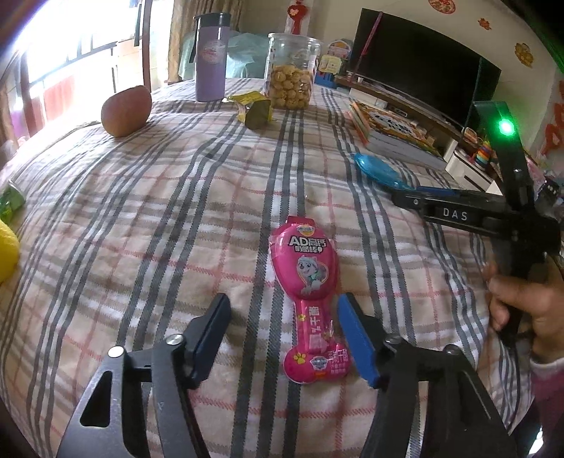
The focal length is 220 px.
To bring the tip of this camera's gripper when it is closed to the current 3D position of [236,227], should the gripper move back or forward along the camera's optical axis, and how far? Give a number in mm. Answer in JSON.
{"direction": "forward", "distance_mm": 21}

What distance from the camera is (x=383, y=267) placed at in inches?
5.94

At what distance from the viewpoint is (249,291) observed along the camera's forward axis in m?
0.13

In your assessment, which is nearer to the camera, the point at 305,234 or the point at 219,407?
the point at 219,407

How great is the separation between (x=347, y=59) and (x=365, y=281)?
6.734 ft

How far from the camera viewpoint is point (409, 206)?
184 mm

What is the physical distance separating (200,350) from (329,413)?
0.251 ft

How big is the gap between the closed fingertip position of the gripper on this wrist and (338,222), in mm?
76

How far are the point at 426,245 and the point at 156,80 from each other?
2.70 meters

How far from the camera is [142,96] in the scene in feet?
0.74

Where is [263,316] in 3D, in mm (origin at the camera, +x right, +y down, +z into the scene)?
(-12, 43, 120)

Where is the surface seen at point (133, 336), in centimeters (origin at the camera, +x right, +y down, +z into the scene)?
(-8.8, 5.5, 9.5)

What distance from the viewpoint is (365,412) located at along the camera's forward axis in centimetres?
8.7

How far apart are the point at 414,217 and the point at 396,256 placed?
0.212 feet

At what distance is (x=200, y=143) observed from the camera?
0.21 meters

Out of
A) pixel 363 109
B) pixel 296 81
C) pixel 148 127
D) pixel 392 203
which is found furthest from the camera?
pixel 363 109

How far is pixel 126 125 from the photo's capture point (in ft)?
0.76

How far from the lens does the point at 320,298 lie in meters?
0.12

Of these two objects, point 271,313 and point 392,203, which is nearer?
point 271,313

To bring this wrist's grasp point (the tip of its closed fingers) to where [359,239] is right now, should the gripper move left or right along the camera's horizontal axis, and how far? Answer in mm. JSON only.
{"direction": "right", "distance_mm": 58}

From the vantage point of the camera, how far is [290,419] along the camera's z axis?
0.08 meters

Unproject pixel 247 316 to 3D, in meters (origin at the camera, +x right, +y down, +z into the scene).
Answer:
(-0.021, 0.043, 0.118)

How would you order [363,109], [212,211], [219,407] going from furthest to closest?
1. [363,109]
2. [212,211]
3. [219,407]

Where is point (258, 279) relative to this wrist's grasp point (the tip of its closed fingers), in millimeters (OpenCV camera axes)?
(-16, -11, 3)

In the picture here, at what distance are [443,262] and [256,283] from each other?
6.51 inches

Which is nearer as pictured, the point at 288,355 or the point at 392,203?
the point at 288,355

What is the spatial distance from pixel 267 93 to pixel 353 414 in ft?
1.46
